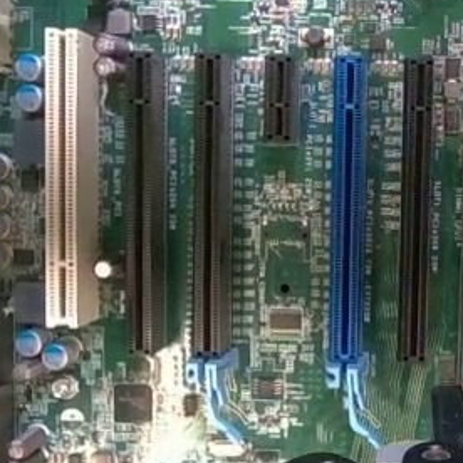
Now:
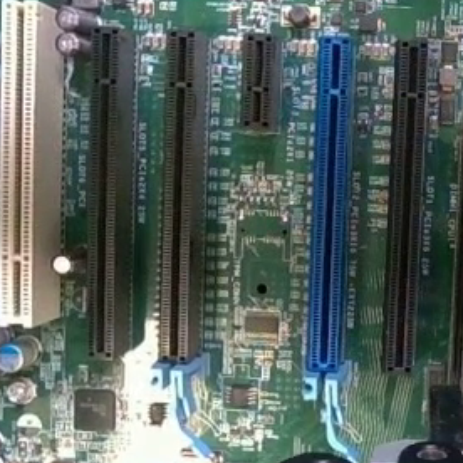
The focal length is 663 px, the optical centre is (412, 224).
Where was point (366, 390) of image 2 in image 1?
[383, 379]
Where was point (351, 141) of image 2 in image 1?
[365, 151]
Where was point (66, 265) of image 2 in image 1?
[106, 270]
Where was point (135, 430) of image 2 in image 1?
[171, 421]
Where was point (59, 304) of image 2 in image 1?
[98, 306]
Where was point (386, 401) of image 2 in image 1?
[402, 389]
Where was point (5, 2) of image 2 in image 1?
[48, 31]
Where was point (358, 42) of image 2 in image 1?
[369, 60]
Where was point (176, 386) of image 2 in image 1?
[211, 379]
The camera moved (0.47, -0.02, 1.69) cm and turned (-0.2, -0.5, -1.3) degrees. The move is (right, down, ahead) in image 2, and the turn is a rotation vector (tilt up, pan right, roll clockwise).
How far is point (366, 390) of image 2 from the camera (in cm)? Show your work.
In image 1: (383, 379)
Lens distortion: small
With the camera's turn undone = (383, 379) rotated by (0.2, 0.5, 1.3) degrees = (385, 376)
Disparity in x = 385 − 366 = 19 px
Pixels from centre = 385 − 412 = -27 px
Depth = (focal length × move right − pixels from centre × move ahead) ÷ disparity = (663 × 0.47 − (-27) × 1.69) ÷ 19 = (311.61 − (-45.63)) ÷ 19 = 357.24 ÷ 19 = 18.8 cm
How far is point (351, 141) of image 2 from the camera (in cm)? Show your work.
In image 1: (365, 151)
Lens distortion: small
With the camera's turn undone = (365, 151) rotated by (0.2, 0.5, 1.3) degrees = (372, 148)
Disparity in x = 372 − 351 = 21 px
Pixels from centre = 372 − 412 = -40 px
Depth = (focal length × move right − pixels from centre × move ahead) ÷ disparity = (663 × 0.47 − (-40) × 1.69) ÷ 21 = (311.61 − (-67.6)) ÷ 21 = 379.21 ÷ 21 = 18.1 cm
